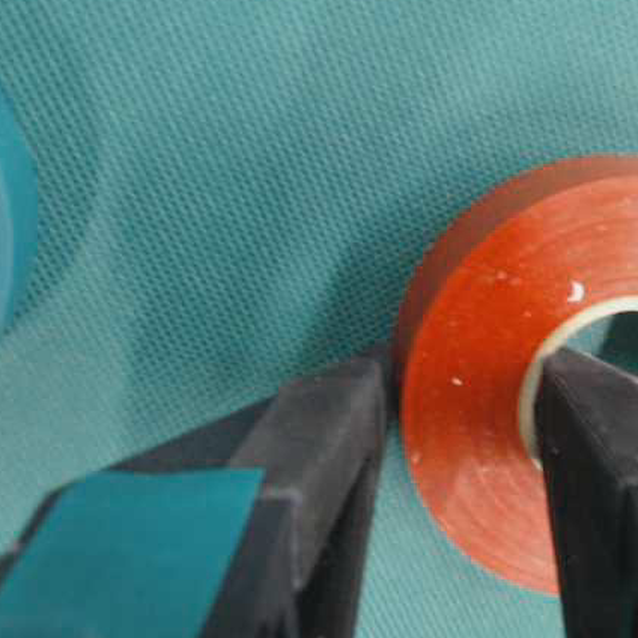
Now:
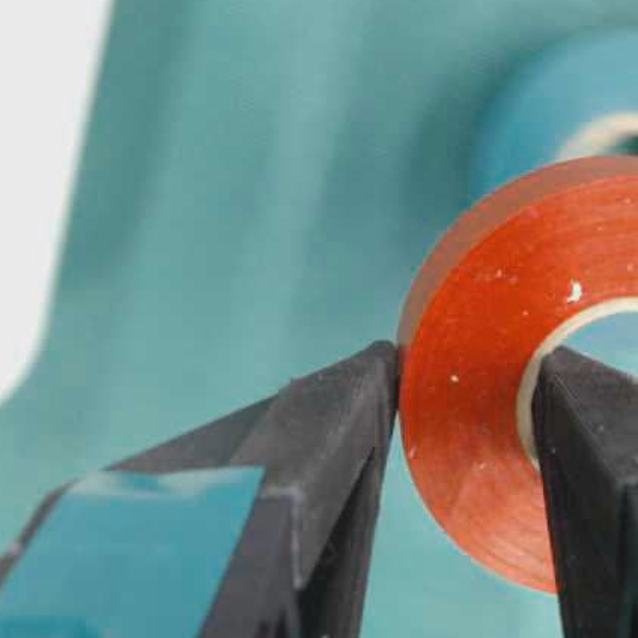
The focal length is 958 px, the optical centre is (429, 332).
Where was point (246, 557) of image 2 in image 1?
on the gripper
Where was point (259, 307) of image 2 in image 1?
out of view
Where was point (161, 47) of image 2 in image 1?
out of view
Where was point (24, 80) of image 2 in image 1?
out of view
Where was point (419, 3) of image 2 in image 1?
out of view
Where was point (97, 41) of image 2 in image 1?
out of view
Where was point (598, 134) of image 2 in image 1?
out of view
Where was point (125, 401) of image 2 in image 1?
out of view
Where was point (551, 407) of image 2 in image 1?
on the gripper
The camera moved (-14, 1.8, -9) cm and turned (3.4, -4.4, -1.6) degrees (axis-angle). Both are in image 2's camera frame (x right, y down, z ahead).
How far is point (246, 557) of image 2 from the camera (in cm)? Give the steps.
Same point in image 1: it moves with the camera, so can't triangulate
Depth ≈ 8.1 cm
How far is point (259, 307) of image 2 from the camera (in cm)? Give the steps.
Same point in image 1: out of view, so can't triangulate
Depth ≈ 23.1 cm
